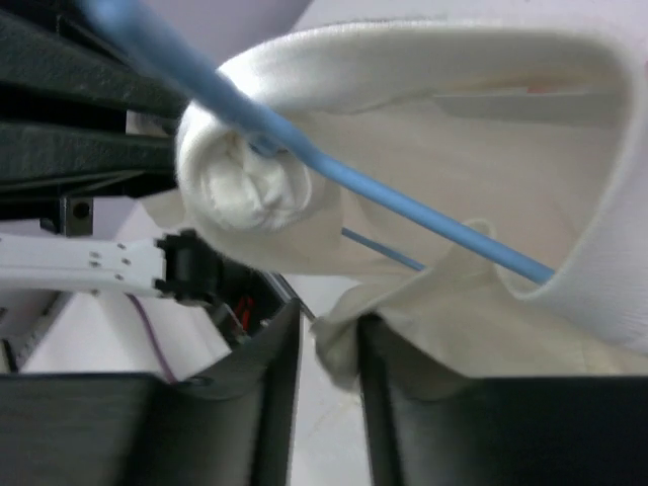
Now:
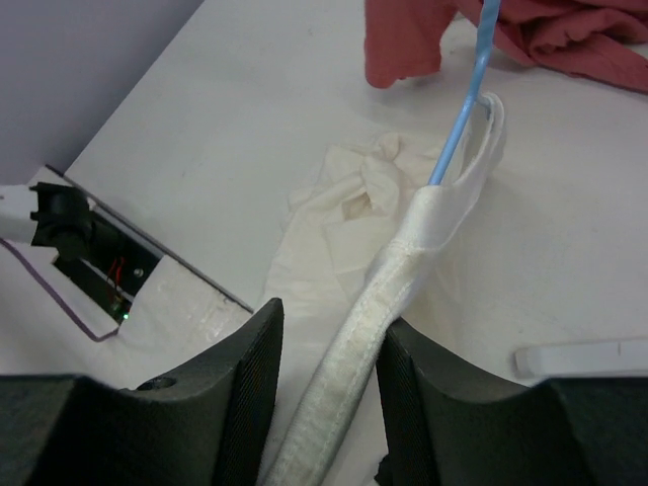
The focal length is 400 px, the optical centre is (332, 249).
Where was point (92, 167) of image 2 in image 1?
hidden
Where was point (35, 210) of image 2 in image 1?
[162, 276]
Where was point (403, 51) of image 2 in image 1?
out of view
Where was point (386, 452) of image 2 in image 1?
on the gripper
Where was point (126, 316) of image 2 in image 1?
hidden
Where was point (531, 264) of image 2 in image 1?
out of view
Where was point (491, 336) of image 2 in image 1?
out of view
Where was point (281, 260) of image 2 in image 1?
hidden
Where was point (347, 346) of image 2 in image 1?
moved
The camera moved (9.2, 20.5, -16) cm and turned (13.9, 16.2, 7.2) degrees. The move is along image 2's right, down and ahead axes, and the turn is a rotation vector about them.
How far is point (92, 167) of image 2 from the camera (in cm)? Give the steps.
Same point in image 1: hidden, so can't triangulate
Estimated depth ~ 75.7 cm
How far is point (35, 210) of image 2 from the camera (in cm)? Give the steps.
Same point in image 1: (162, 276)
Lens distortion: small
Without the rotation = (162, 276) rotated by (-13.9, -16.2, -7.2) degrees = (2, 429)
Parallax in y = 429 - 210 = 219 px
Pixels from centre = 429 - 249 = 180 px
Depth = (focal length * move down - pixels from centre * move ahead) / parallax = (400 * 20.5 - 180 * (-16)) / 219 = (8200 - (-2880)) / 219 = 11080 / 219 = 50.6 cm
